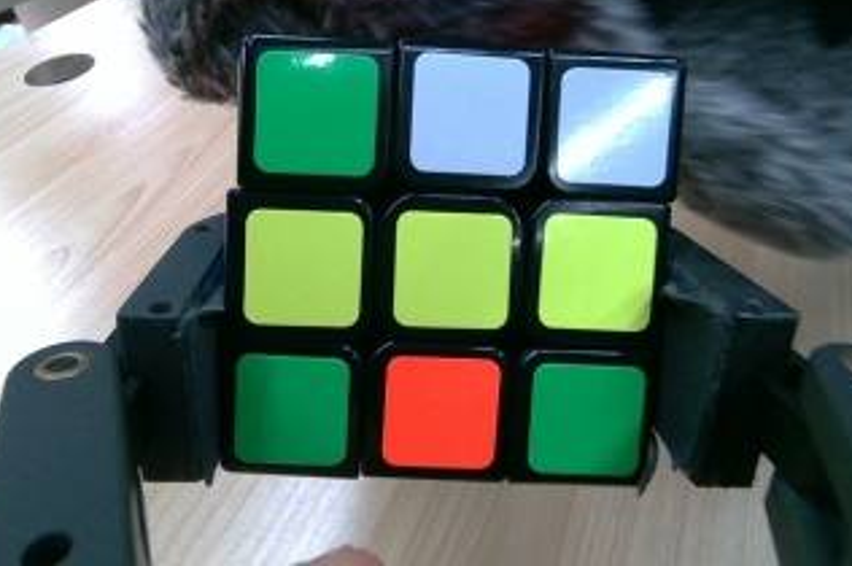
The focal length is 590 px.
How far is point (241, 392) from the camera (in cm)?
8.2
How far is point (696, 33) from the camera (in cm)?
10.4
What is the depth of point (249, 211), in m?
0.078
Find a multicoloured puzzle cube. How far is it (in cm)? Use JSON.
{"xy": [448, 225], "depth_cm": 7.5}
